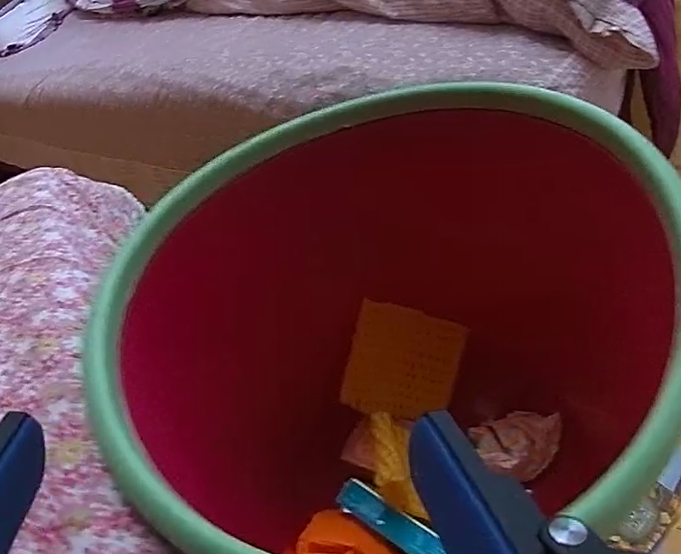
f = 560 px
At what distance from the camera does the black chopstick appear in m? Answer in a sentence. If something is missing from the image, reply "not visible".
not visible
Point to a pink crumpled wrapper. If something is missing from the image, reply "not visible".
<520, 435>
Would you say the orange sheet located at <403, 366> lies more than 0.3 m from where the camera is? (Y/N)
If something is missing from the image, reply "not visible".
Y.
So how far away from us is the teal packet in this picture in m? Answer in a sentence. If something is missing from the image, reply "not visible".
I'd estimate 0.329 m.
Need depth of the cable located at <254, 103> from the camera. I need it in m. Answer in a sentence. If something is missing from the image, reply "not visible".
not visible
